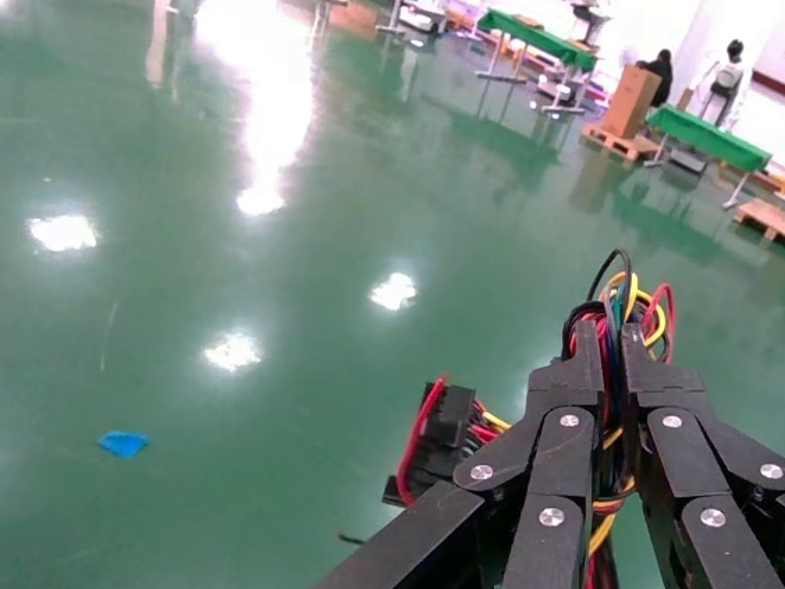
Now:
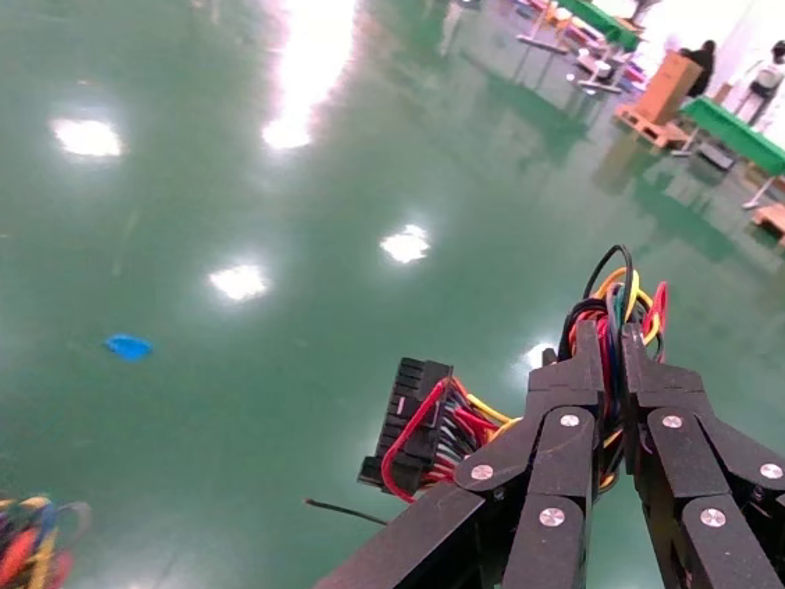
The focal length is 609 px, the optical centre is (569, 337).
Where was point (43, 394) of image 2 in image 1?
[40, 505]
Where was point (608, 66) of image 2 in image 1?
[569, 88]
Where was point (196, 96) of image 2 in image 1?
[165, 177]
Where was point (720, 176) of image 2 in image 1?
[695, 180]
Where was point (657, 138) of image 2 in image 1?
[628, 152]
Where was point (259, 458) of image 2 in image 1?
[273, 538]
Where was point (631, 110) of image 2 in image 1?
[598, 128]
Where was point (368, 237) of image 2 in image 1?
[356, 291]
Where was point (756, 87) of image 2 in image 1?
[717, 88]
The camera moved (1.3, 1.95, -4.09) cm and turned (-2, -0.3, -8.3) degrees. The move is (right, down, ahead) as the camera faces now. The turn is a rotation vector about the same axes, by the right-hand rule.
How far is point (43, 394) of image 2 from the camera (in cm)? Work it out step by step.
In image 1: (40, 505)
Lens distortion: small
Corrected for the turn = (40, 505) rotated by (2, 0.3, 8.3) degrees = (32, 405)
Shift in x = 32 - 43 = -11 px
Pixels from centre = 32 - 569 = -537 px
Depth = (focal length * move right - pixels from centre * move ahead) / shift = (609 * 1.3 - (-537) * (-4.09)) / (-11) = (791.7 - 2196.33) / (-11) = -1404.63 / (-11) = 127.7 cm
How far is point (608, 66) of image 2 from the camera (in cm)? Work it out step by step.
In image 1: (569, 88)
Lens distortion: small
Corrected for the turn = (569, 88) rotated by (2, 0.3, 8.3) degrees = (610, 66)
Shift in x = 610 - 608 = 2 px, too small to triangulate
Depth by eye ~ 733.4 cm
